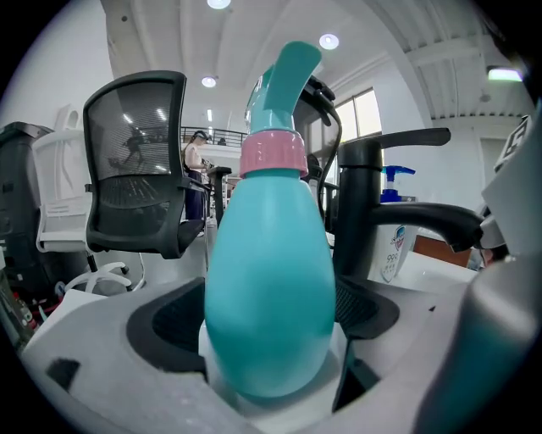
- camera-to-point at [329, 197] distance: 974 mm.
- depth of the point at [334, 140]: 584 mm.
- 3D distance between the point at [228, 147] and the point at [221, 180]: 5258 mm.
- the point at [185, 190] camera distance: 393 mm.
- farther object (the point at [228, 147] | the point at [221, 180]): The point at [228, 147].
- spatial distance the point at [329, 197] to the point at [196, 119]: 5990 mm.
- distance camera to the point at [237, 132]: 4840 mm.
